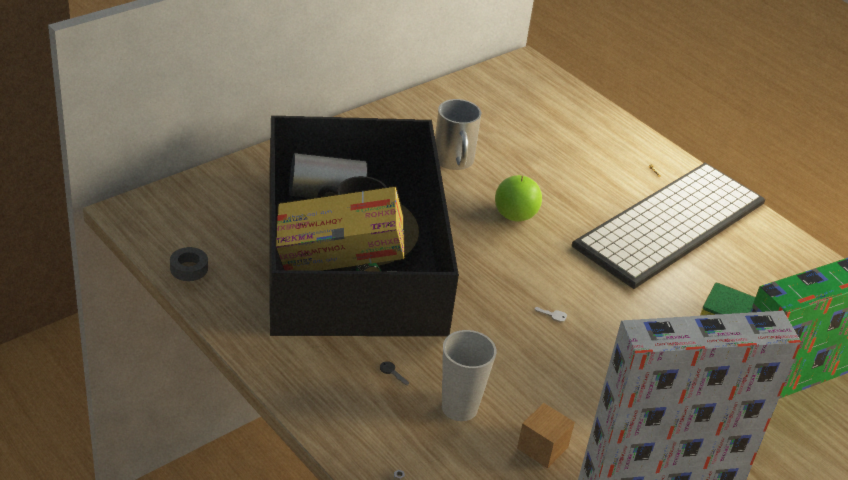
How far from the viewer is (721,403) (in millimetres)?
1517

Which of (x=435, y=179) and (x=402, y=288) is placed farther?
(x=435, y=179)

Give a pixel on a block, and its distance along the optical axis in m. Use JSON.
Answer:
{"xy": [545, 435], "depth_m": 1.654}

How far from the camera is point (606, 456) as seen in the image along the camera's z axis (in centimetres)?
154.2

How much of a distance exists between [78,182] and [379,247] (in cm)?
51.8

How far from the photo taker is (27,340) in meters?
2.76

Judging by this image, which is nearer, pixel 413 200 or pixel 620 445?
pixel 620 445

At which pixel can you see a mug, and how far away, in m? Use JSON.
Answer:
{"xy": [321, 174], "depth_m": 1.979}

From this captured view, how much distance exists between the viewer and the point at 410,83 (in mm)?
2369

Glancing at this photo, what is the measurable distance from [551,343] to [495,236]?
0.25m

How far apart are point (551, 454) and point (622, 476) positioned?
11.8 cm

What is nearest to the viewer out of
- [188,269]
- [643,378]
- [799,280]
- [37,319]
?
[643,378]

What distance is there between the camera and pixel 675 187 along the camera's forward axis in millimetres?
2162

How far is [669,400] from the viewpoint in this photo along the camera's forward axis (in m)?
1.50

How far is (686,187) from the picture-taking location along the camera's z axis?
216.5 centimetres

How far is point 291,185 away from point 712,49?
2.37 metres

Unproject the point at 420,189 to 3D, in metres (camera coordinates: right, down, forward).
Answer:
(-0.006, -0.084, 2.111)

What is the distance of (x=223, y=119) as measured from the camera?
2.11 metres

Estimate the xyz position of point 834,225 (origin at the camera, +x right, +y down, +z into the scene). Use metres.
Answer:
(1.088, -0.038, 3.365)
